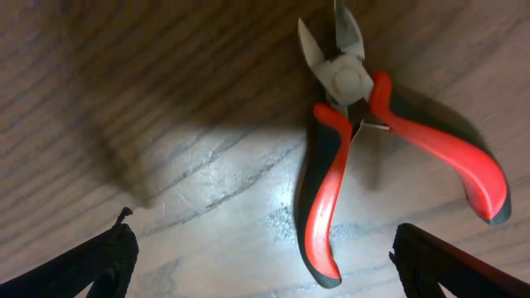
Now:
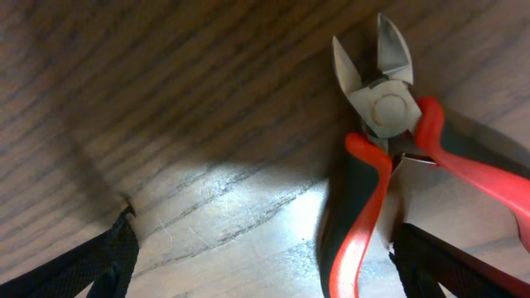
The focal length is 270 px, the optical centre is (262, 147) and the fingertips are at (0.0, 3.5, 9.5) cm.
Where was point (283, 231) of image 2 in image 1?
[264, 197]
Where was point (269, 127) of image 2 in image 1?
[249, 99]
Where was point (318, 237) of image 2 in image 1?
[295, 202]
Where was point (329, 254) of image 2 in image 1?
[303, 218]
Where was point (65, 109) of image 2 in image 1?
[71, 83]
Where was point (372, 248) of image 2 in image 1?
[343, 213]
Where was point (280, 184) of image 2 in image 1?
[260, 151]
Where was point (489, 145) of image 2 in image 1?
[436, 115]
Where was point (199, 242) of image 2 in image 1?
[189, 209]
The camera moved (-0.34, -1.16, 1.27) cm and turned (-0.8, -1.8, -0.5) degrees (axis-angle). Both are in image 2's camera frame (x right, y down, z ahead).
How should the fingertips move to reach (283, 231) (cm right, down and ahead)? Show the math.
In image 1: (264, 197)
Lens distortion: small
Without the rotation = (264, 197) rotated by (0.8, 1.8, 0.5) degrees = (272, 193)
Disparity in y = 193 - 231 = -38 px
Pixels from centre = 193 - 147 = 46 px
Depth = (focal length × move down - pixels from centre × move ahead) / disparity = (270 × (-1.16) - 46 × 1.27) / (-38) = (-313.2 - 58.42) / (-38) = -371.62 / (-38) = 9.8 cm
Right of the camera = (x - centre x) × depth / focal length = (283 - 262) × 9.8 / 270 = 0.8 cm
Down from the camera = (y - centre y) × depth / focal length = (231 - 147) × 9.8 / 270 = 3.0 cm
From the fingertips = (right, down, depth) - fingertips = (0.8, 3.0, 9.8) - (0.0, 3.5, 9.5) = (0.8, -0.5, 0.3) cm
Between the fingers? yes
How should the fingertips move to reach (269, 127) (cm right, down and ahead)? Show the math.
In image 1: (249, 99)
Lens distortion: small
Without the rotation = (249, 99) rotated by (0.8, 1.8, 0.5) degrees = (258, 95)
Disparity in y = 95 - 127 = -32 px
Pixels from centre = 95 - 147 = -52 px
Depth = (focal length × move down - pixels from centre × move ahead) / disparity = (270 × (-1.16) - (-52) × 1.27) / (-32) = (-313.2 - (-66.04)) / (-32) = -247.16 / (-32) = 7.7 cm
Right of the camera = (x - centre x) × depth / focal length = (269 - 262) × 7.7 / 270 = 0.2 cm
Down from the camera = (y - centre y) × depth / focal length = (127 - 147) × 7.7 / 270 = -0.6 cm
From the fingertips = (right, down, depth) - fingertips = (0.2, -0.6, 7.7) - (0.0, 3.5, 9.5) = (0.2, -4.1, -1.8) cm
Between the fingers? no
